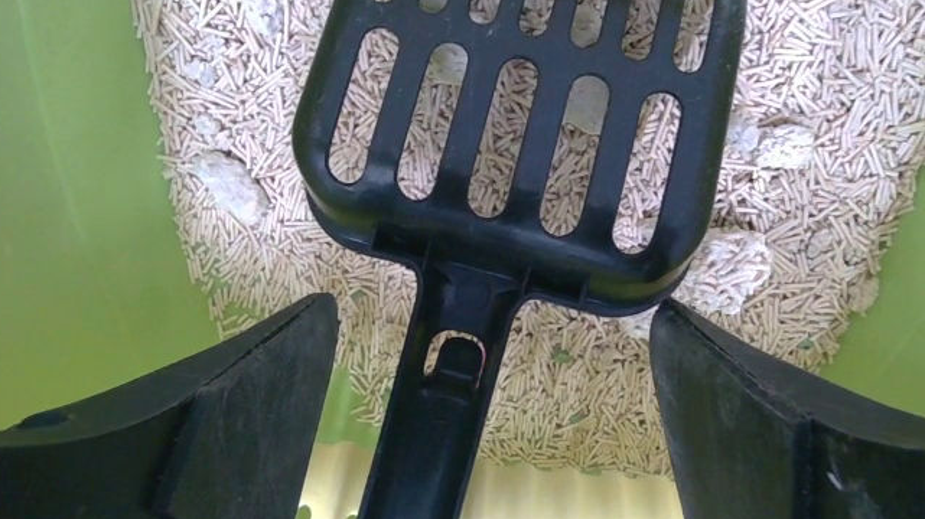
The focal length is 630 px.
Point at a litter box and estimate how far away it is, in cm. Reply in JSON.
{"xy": [57, 294], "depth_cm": 16.7}
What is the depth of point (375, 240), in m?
0.132
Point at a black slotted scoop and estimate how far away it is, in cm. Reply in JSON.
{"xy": [489, 263], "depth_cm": 13.0}
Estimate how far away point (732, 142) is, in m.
0.178
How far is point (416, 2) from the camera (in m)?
0.135
